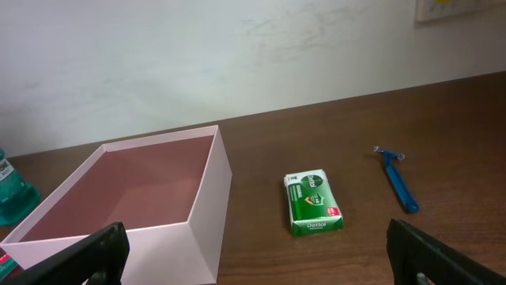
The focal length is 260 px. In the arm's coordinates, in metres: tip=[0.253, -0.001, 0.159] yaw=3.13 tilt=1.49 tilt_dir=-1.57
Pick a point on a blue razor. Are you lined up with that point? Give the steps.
Blue razor: at (390, 155)
Going straight down, the gripper lands: below the image
Offset right in the image ≈ 0.178 m
Offset up in the image ≈ 0.252 m
Image right, in the arm's axes = (cos(yaw), sin(yaw)) = (cos(3.13), sin(3.13)) = (-1.000, 0.012)
Image up, in the arm's axes = (-sin(yaw), cos(yaw)) = (-0.012, -1.000)
Move = offset right * image right + offset up * image up = 0.178 * (-1.000, 0.012) + 0.252 * (-0.012, -1.000) = (-0.181, -0.250) m
New position = tip + move = (0.253, -0.001) + (-0.181, -0.250) = (0.072, -0.251) m
Distance to move = sqrt((-0.181)^2 + (-0.250)^2) = 0.309 m
Lined up (within 0.02 m)? 0.309 >= 0.02, so no
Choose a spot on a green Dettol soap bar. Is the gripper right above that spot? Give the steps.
Green Dettol soap bar: at (315, 212)
Going straight down, the gripper lands: below the image
Offset right in the image ≈ 0.046 m
Offset up in the image ≈ 0.148 m
Image right, in the arm's axes = (cos(yaw), sin(yaw)) = (cos(3.13), sin(3.13)) = (-1.000, 0.012)
Image up, in the arm's axes = (-sin(yaw), cos(yaw)) = (-0.012, -1.000)
Move = offset right * image right + offset up * image up = 0.046 * (-1.000, 0.012) + 0.148 * (-0.012, -1.000) = (-0.048, -0.147) m
New position = tip + move = (0.253, -0.001) + (-0.048, -0.147) = (0.205, -0.148) m
Distance to move = sqrt((-0.048)^2 + (-0.147)^2) = 0.155 m
Lined up (within 0.02 m)? 0.155 >= 0.02, so no
